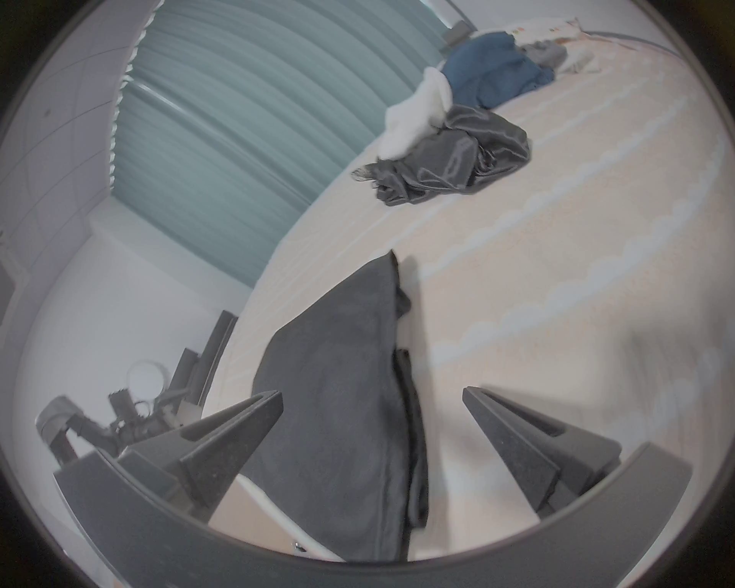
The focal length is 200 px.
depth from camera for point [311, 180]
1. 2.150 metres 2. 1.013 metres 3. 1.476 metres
3.
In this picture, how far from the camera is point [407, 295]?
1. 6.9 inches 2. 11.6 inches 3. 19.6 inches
1.
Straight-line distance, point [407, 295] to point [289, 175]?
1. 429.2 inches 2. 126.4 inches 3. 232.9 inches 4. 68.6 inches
4.
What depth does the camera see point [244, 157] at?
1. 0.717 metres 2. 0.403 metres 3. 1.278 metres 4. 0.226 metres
3.
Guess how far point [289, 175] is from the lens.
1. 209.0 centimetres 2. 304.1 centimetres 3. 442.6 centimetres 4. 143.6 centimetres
4.
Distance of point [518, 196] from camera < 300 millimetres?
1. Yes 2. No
1.
